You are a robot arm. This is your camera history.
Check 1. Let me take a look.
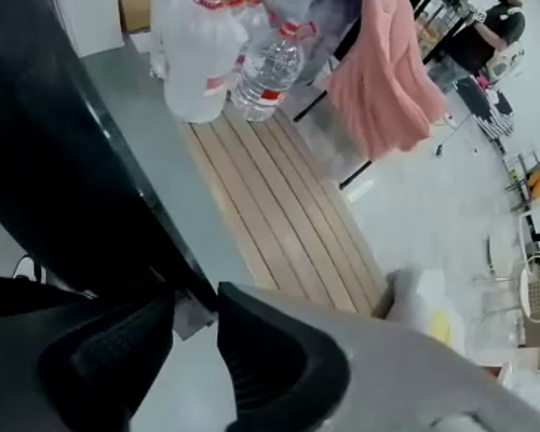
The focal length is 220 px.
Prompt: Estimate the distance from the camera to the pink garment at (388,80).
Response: 0.857 metres

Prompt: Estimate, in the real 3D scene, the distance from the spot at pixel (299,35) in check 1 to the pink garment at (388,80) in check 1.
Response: 0.419 metres

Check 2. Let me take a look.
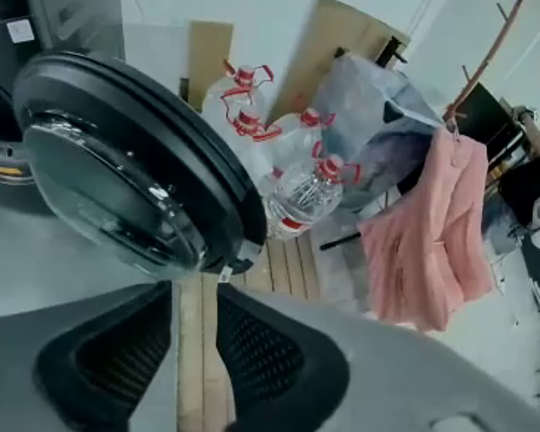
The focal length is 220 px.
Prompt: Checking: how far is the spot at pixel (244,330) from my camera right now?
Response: 0.093 metres

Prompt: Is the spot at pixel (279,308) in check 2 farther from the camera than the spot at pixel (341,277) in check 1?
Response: no

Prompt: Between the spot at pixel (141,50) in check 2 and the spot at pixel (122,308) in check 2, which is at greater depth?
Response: the spot at pixel (141,50) in check 2

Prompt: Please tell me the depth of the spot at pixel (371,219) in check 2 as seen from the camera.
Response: 1.089 metres

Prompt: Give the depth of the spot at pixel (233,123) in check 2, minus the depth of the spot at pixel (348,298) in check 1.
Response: -0.431 metres

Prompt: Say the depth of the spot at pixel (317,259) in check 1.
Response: 0.985 metres

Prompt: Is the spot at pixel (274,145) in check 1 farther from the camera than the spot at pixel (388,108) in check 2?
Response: yes

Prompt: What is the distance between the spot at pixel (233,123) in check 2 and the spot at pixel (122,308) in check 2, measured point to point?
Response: 0.612 metres

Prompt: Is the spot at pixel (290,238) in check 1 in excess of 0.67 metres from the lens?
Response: yes

